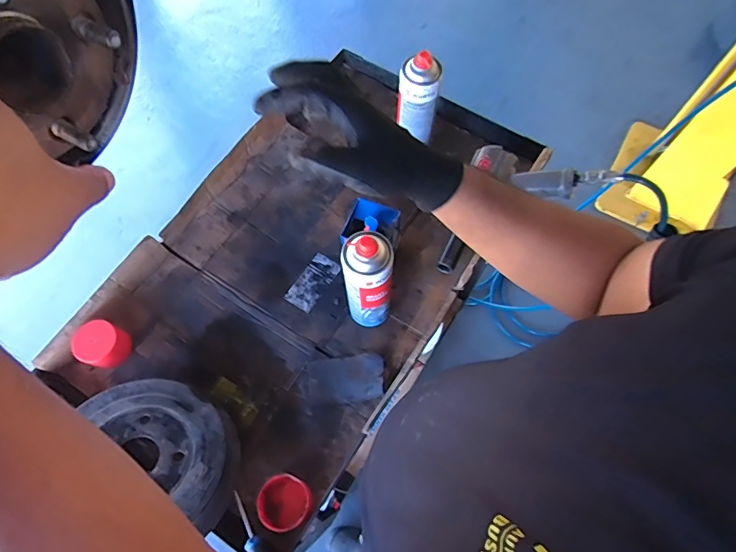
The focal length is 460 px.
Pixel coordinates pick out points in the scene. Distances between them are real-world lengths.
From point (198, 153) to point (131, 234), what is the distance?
0.415 m

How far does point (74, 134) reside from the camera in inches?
12.49

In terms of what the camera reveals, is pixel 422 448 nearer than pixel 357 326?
Yes

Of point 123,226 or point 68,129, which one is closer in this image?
point 68,129

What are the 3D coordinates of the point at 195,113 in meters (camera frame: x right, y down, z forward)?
(-0.756, -0.711, 1.996)

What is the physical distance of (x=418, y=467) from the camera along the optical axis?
35.6cm

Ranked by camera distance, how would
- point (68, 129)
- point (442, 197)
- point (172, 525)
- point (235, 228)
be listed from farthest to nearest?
point (235, 228), point (442, 197), point (68, 129), point (172, 525)

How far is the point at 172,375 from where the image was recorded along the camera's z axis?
704 millimetres

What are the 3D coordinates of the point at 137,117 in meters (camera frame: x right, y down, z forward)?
(-1.011, -0.694, 1.997)

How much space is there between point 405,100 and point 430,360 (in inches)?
37.76

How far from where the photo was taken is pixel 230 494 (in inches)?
24.59

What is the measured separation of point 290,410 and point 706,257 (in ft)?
1.813

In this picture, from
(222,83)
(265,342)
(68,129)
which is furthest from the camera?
(222,83)

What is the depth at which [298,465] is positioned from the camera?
25.80 inches

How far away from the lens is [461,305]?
62.18 inches

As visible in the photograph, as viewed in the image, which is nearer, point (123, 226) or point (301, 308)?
point (301, 308)

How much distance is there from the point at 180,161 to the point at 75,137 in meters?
1.721

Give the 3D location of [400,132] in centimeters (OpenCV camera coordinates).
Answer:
(2.9, -12.6, 40.1)

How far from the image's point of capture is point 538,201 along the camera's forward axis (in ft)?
1.438

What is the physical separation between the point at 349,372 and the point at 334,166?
39.7cm

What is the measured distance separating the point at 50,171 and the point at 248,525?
544 millimetres

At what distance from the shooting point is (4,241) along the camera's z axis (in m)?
0.173

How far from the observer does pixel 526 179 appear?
0.762 meters
